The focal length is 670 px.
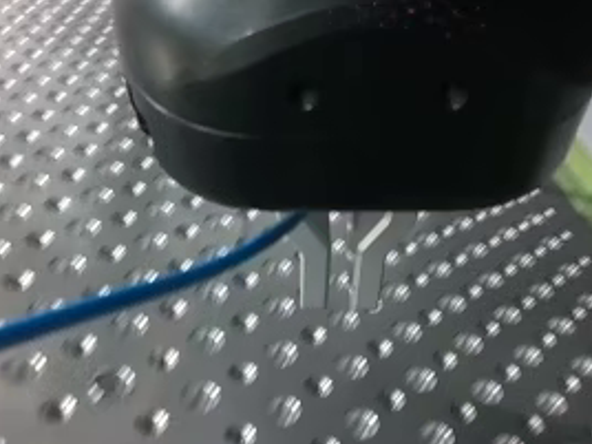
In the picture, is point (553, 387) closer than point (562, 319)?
Yes

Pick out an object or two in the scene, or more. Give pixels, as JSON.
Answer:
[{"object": "cable", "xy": [36, 328]}]

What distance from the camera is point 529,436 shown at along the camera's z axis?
0.174m

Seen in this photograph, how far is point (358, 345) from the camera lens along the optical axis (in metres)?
0.187

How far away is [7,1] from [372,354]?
0.284 meters

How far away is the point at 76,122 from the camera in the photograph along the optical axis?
0.257m

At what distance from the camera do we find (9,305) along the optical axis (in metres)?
0.163

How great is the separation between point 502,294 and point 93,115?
169 millimetres

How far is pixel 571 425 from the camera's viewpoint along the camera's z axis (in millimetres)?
184

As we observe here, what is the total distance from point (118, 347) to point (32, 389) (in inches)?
0.92

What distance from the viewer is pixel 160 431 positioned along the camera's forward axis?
143 mm

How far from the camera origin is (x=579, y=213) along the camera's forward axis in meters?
0.322

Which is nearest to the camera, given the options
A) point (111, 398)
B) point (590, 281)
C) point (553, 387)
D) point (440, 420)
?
point (111, 398)

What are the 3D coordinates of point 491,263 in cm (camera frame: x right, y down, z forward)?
(7.3, 1.6, 25.2)

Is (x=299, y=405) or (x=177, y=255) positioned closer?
(x=299, y=405)

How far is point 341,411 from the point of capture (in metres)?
0.163

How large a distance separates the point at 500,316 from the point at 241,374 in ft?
0.326

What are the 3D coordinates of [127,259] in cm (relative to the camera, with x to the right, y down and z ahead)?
(-4.9, 1.1, 19.2)
